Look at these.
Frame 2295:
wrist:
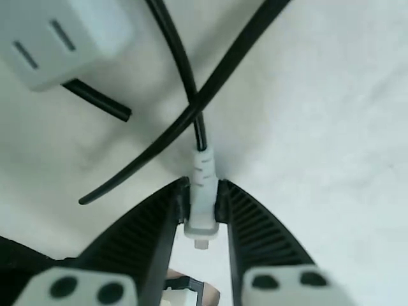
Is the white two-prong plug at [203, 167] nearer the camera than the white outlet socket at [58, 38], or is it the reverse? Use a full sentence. In the depth comparison of the white two-prong plug at [203, 167] and the white outlet socket at [58, 38], the closer one is the white outlet socket.
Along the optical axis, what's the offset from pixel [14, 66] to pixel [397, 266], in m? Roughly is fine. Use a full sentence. How much farther pixel [397, 266] is than pixel [14, 66] from the camera: 0.08 m.
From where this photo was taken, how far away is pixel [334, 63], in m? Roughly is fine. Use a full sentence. Relative to the camera, pixel [334, 63] sits at a depth of 0.08 m.
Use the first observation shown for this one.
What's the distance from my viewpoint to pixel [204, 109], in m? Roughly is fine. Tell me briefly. The distance from the camera to pixel [204, 109] is 0.10 m.
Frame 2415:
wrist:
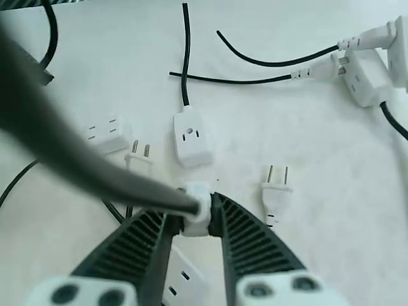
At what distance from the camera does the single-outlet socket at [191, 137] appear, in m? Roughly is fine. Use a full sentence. The single-outlet socket at [191, 137] lies at roughly 0.24 m from the camera.
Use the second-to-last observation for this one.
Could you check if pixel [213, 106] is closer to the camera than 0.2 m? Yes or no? Yes
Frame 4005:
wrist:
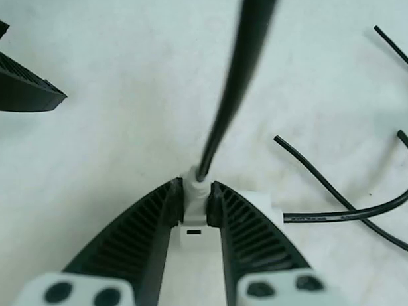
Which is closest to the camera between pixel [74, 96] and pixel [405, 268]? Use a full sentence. Between pixel [405, 268] and pixel [74, 96], the nearer to the camera turns out to be pixel [405, 268].
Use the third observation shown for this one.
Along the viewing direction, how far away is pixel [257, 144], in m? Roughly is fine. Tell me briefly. The distance from the camera to pixel [257, 144] is 0.19 m.
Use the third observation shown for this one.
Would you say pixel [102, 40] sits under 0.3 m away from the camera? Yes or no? Yes
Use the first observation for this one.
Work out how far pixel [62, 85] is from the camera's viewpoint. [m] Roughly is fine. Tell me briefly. Looking through the camera, pixel [62, 85] is about 0.10 m away.
